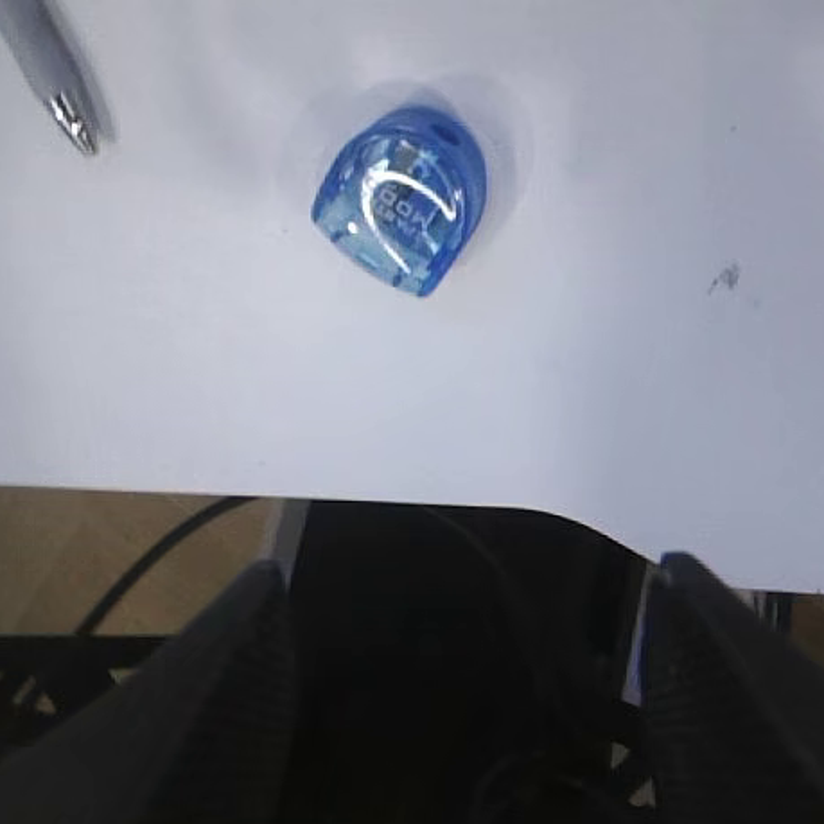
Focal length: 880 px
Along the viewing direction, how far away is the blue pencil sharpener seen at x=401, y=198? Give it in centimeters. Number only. 20.4
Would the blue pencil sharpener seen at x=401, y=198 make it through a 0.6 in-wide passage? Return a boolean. False
